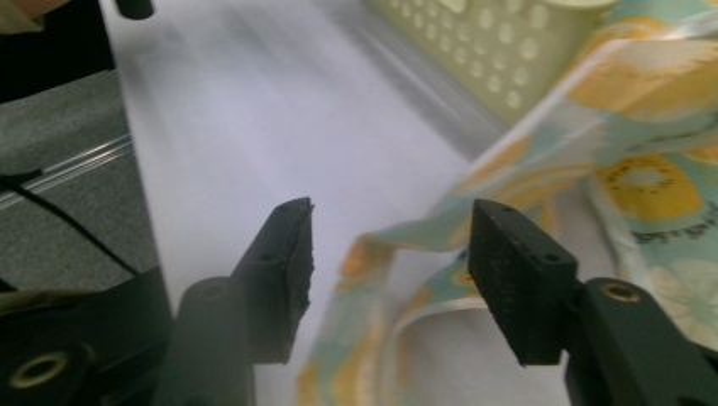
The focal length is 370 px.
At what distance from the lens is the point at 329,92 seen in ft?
0.793

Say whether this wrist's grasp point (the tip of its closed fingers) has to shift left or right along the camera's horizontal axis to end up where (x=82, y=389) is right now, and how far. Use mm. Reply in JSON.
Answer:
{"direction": "left", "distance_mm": 48}

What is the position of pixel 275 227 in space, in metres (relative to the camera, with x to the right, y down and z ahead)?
(-0.019, 0.006, 0.086)

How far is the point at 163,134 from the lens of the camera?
236 mm

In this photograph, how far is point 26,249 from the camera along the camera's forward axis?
1.104 m

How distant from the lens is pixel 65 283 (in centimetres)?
103.1

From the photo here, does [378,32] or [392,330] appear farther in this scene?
[378,32]

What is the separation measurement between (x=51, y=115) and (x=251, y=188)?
1718 mm

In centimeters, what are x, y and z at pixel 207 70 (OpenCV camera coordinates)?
(-11.1, -9.7, 26.9)

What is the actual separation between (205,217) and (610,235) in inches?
7.87

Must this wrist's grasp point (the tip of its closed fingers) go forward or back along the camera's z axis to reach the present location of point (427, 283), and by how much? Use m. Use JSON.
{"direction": "forward", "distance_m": 0.050}

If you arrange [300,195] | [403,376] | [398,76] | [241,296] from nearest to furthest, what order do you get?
1. [241,296]
2. [403,376]
3. [300,195]
4. [398,76]

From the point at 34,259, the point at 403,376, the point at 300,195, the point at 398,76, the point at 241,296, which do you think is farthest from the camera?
the point at 34,259

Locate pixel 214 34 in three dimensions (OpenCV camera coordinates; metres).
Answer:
(-0.116, -0.135, 0.295)

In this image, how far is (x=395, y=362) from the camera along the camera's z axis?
147mm

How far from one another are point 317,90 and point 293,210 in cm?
16.9

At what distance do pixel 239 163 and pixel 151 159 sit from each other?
58 mm

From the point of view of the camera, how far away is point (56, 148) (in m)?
1.338

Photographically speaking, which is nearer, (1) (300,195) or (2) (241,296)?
(2) (241,296)

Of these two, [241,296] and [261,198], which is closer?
[241,296]

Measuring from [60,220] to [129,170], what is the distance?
0.251 meters

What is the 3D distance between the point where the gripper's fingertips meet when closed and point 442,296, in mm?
51

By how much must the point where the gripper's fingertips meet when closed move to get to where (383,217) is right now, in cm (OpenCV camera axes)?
(0.4, 0.1, 7.3)

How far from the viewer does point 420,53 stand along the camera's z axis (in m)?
0.256

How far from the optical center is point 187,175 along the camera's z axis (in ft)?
0.703

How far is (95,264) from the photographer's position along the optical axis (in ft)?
3.454
